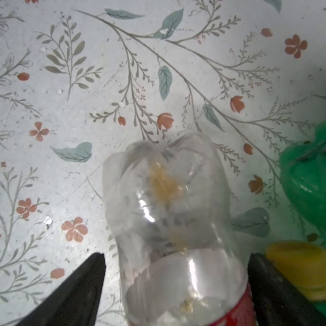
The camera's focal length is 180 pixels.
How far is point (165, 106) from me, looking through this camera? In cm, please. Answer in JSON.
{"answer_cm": 13.0}
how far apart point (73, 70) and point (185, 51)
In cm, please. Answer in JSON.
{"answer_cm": 8.1}
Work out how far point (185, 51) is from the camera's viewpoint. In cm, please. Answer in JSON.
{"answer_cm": 13.0}
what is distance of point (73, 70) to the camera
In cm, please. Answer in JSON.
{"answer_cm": 13.4}
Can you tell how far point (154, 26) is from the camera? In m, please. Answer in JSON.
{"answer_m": 0.132}
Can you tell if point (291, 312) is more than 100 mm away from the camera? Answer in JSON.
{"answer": false}
